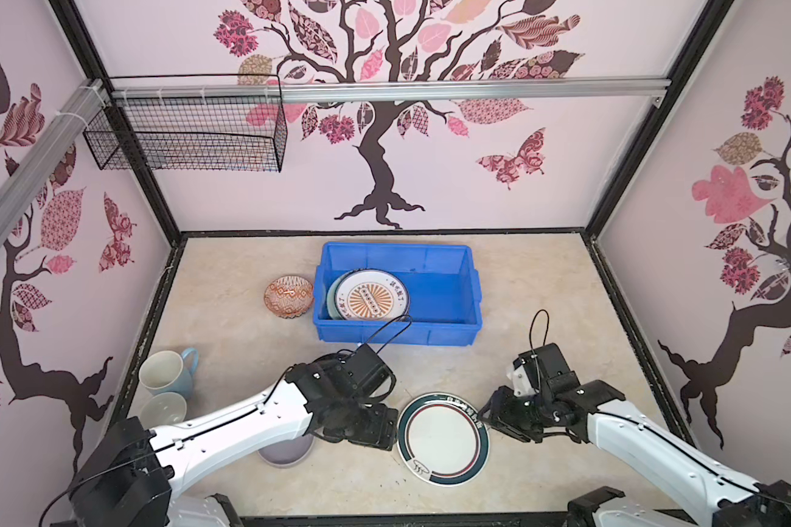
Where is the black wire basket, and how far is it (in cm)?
(133, 134), 99.3 cm
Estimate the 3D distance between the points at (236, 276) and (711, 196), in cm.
105.6
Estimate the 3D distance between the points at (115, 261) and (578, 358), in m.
1.070
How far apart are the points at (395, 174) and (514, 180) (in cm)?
31.7
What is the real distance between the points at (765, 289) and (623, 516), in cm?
46.7
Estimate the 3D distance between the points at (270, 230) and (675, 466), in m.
1.055
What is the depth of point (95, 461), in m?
0.445
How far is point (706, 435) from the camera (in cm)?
89.3
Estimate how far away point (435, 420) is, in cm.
89.2
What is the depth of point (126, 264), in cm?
104.5
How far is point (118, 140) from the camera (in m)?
0.994
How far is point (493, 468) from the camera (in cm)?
84.1
